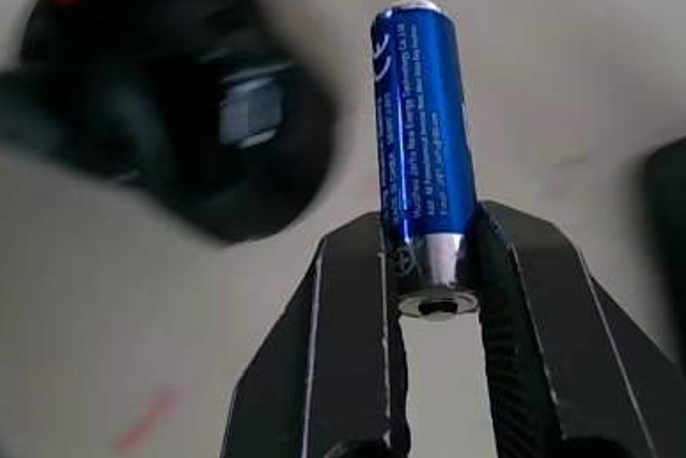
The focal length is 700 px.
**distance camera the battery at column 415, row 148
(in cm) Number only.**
10.2

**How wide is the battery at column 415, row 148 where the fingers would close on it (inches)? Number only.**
0.5

